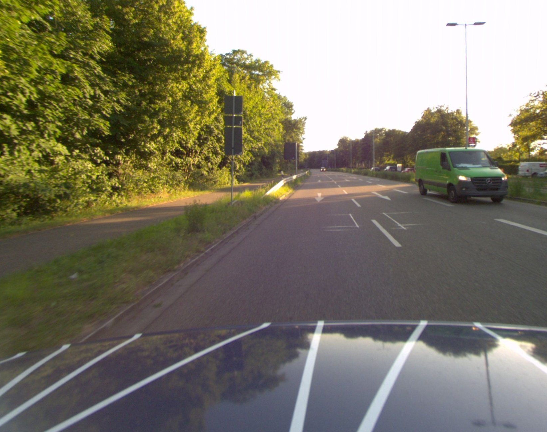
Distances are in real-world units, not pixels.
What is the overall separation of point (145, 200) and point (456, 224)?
13102 mm

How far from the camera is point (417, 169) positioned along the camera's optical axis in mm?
15225

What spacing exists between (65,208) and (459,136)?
2123 inches

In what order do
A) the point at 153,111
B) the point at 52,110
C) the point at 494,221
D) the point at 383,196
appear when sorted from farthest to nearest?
the point at 383,196
the point at 153,111
the point at 52,110
the point at 494,221

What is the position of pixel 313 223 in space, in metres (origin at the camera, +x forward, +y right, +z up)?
(9.22, 1.28, -0.20)

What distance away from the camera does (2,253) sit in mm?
6854

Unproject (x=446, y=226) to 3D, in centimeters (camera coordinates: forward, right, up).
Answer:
(765, 465, -31)

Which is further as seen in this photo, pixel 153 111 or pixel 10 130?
pixel 153 111

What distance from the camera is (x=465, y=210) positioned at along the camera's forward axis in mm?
10100

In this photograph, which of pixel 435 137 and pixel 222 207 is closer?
pixel 222 207

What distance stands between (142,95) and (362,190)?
13983mm

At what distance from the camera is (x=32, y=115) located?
32.9ft

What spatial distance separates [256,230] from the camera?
8676mm

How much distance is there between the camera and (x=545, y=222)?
7506mm

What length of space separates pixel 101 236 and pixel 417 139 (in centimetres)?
6552

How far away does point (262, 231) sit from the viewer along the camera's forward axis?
28.1 ft

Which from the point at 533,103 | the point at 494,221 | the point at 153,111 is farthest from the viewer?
the point at 533,103

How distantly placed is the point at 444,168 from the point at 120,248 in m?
12.1

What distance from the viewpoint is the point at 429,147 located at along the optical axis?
5128 centimetres

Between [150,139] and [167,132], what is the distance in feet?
7.53

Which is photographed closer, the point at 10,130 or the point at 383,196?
the point at 10,130

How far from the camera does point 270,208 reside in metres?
12.7

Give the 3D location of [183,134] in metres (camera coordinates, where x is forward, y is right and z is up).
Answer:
(14.84, -4.10, 3.90)
